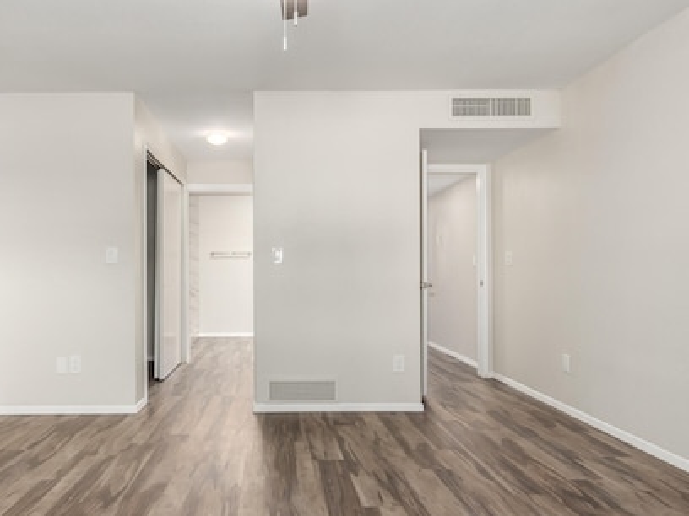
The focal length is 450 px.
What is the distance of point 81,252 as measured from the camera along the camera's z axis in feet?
10.3

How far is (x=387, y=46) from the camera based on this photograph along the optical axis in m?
2.82

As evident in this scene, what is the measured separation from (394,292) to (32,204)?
9.21 ft

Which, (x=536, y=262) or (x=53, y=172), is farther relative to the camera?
(x=536, y=262)

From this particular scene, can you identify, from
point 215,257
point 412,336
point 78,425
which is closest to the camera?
point 78,425

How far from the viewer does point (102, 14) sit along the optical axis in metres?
2.24

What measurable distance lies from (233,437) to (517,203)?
313cm

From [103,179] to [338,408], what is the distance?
248 cm

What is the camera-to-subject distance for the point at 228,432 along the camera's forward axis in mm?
2845

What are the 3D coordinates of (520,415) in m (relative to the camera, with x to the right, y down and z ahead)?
(1.25, 1.16, 3.44)

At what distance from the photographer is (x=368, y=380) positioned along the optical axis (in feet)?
11.3

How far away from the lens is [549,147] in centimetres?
383

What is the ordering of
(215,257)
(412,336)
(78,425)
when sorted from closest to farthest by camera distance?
(78,425) → (412,336) → (215,257)

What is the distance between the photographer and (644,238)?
114 inches

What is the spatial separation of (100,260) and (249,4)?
207cm

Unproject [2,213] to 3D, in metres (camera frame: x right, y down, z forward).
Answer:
(-2.56, -0.34, 3.04)

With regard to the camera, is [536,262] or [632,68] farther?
[536,262]

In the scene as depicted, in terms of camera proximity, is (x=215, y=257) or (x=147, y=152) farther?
(x=215, y=257)

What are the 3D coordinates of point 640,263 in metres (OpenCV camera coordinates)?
(1.71, 0.04, 2.92)

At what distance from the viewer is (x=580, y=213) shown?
11.3 feet

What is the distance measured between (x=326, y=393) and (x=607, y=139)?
8.43ft

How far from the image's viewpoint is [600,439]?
3.00 m

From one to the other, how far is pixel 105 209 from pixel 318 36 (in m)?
1.95
